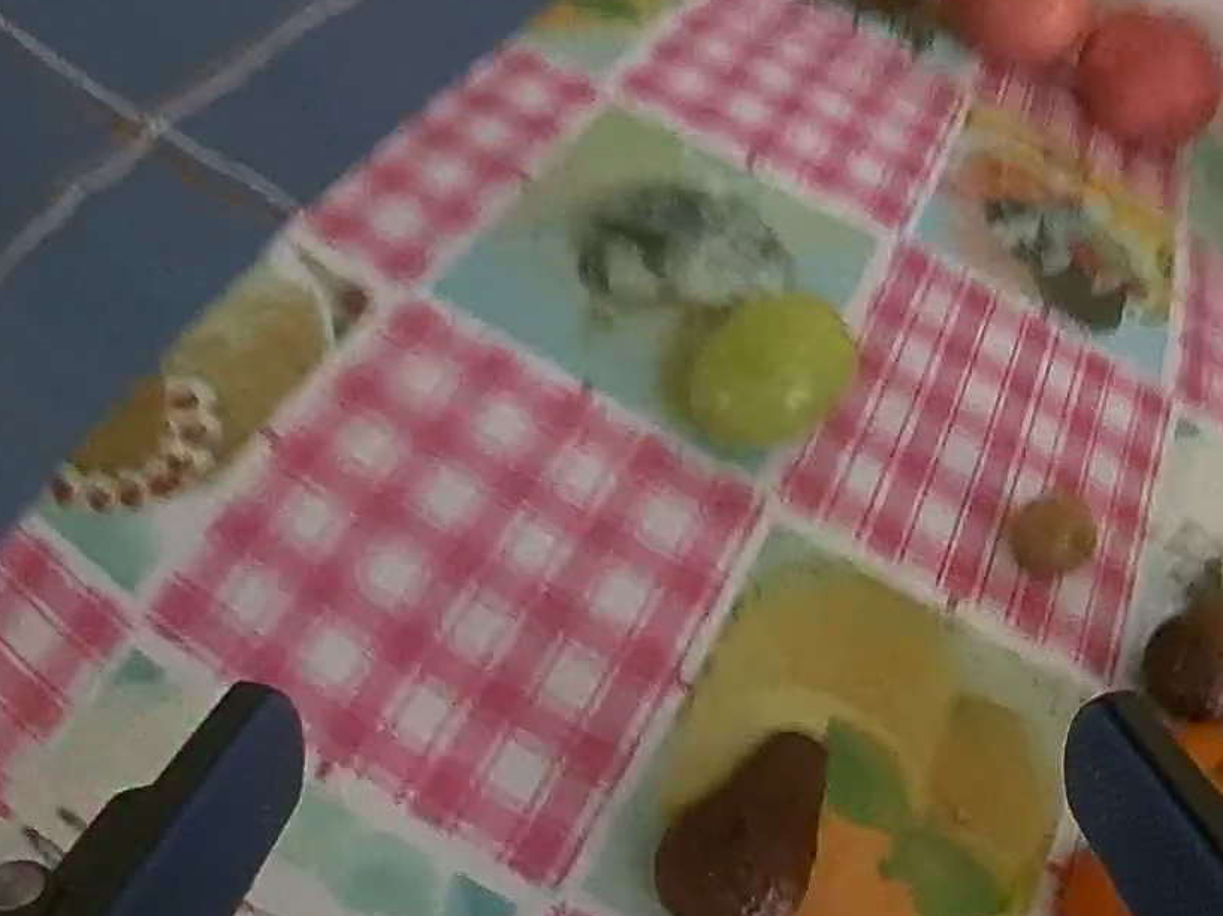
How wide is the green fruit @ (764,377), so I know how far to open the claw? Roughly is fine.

It's about 5 cm across.

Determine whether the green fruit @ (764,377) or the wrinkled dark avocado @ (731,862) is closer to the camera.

The nearer one is the wrinkled dark avocado.

